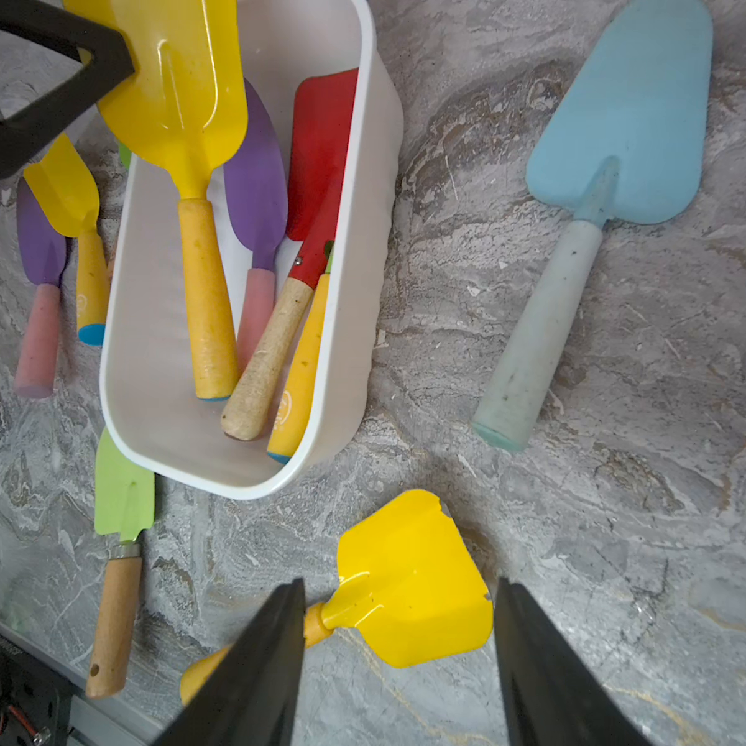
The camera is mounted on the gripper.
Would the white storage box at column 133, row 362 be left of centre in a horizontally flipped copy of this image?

No.

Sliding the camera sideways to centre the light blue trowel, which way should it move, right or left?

Right.

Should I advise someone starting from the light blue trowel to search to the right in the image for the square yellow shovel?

No.

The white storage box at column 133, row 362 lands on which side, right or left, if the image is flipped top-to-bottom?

Left.

